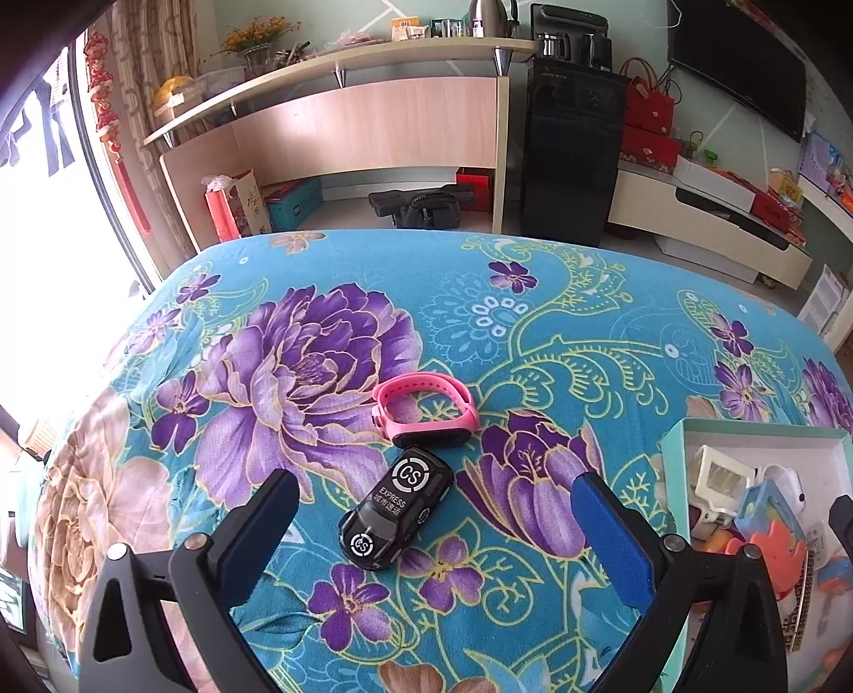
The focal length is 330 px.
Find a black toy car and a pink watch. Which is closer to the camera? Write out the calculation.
Black toy car: at (383, 523), depth: about 14.3 cm
Pink watch: at (454, 432), depth: about 18.1 cm
Depths: 14.3 < 18.1
Closer: black toy car
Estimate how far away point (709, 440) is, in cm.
16.5
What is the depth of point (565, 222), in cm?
104.9
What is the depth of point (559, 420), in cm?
20.0
